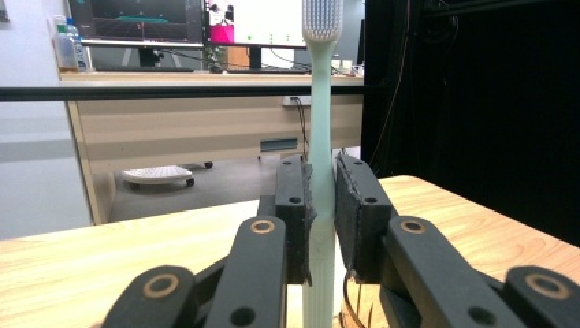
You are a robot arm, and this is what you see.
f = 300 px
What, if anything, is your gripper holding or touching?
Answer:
The gripper is holding a pale green toothbrush by its handle.
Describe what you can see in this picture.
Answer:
A black two-fingered gripper holds a pale green toothbrush upright over a light wooden table, with a desk, monitors and bottles in the background and a dark area on the right.
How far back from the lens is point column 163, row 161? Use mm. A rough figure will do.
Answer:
Measured from the camera, point column 163, row 161 is 1415 mm away.
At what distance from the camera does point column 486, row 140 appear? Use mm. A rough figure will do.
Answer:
Relative to the camera, point column 486, row 140 sits at a depth of 1194 mm.
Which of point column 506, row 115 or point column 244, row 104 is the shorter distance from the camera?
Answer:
Between point column 506, row 115 and point column 244, row 104, the one that comes first in depth is point column 506, row 115.
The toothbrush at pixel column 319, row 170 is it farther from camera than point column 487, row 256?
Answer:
no
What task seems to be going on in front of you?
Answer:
Handling a toothbrush
